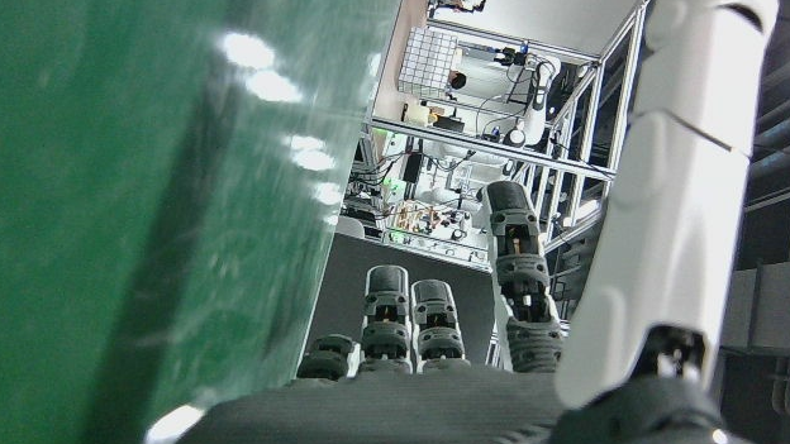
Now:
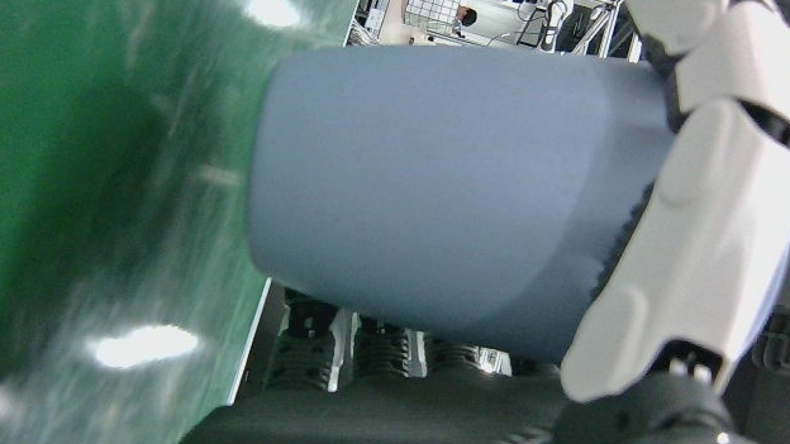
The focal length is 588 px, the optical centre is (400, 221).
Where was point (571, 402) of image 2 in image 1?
on the gripper
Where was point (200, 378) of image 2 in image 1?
out of view
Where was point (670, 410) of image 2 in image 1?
on the gripper
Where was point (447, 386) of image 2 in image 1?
on the gripper
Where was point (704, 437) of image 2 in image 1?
on the gripper
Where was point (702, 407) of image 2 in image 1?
on the gripper
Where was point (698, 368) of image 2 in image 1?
on the gripper
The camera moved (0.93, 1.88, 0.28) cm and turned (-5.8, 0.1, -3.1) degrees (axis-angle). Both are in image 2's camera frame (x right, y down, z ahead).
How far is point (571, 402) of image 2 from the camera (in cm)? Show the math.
Same point in image 1: it moves with the camera, so can't triangulate
Depth ≈ 7.4 cm
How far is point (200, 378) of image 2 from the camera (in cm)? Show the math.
Same point in image 1: out of view, so can't triangulate
Depth ≈ 21.4 cm
